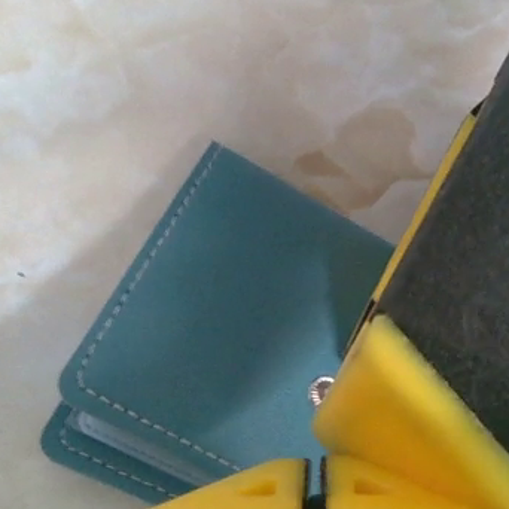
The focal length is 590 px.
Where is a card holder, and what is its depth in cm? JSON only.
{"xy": [235, 308], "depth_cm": 13.0}
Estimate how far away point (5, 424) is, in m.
0.13
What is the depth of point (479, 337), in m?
0.06
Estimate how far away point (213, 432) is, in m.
0.12
